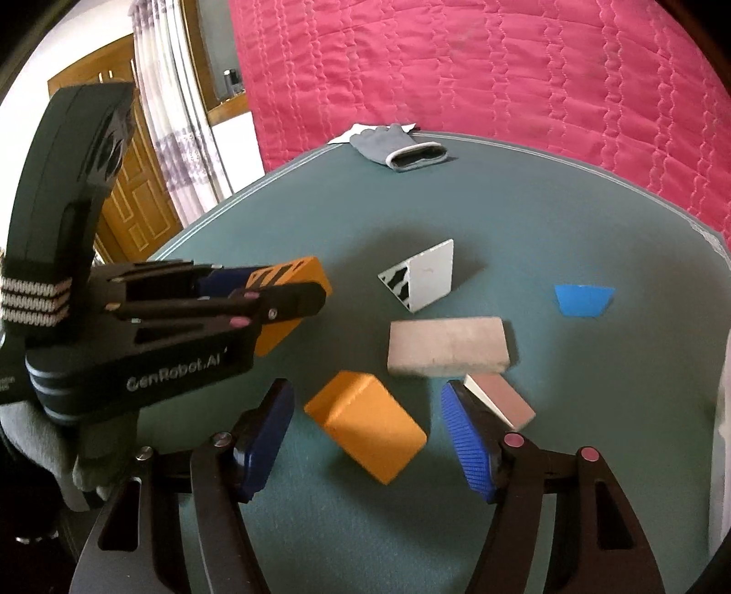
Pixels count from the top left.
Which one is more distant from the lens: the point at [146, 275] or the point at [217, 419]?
The point at [217, 419]
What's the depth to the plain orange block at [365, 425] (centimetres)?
10.4cm
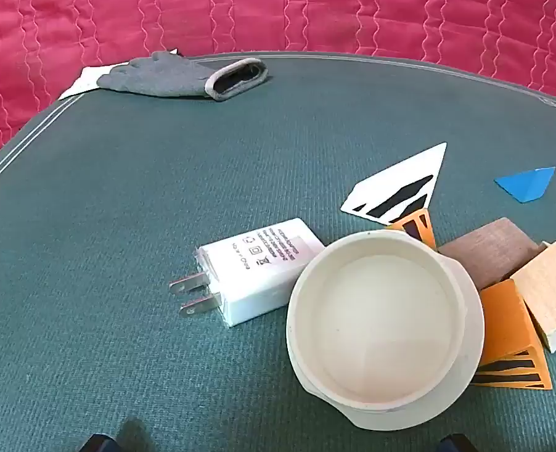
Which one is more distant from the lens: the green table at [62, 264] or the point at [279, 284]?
The green table at [62, 264]
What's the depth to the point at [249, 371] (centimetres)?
12.2cm
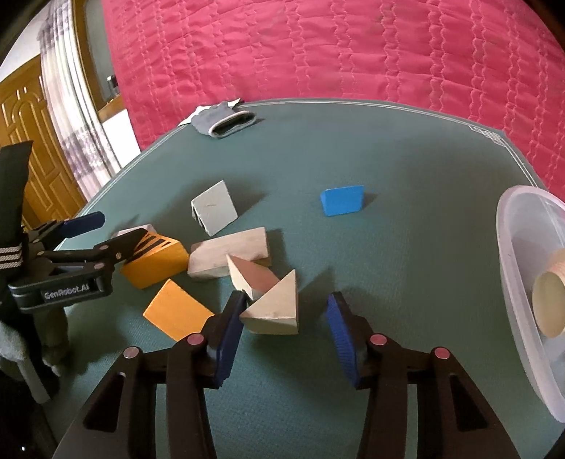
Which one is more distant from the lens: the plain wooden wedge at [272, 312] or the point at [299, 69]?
The point at [299, 69]
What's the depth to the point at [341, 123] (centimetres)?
30.9cm
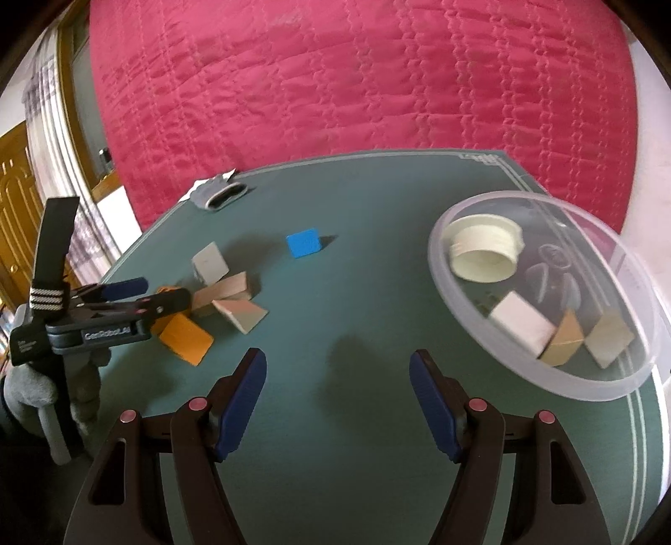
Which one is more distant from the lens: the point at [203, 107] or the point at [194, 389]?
The point at [203, 107]
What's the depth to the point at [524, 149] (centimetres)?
40.3cm
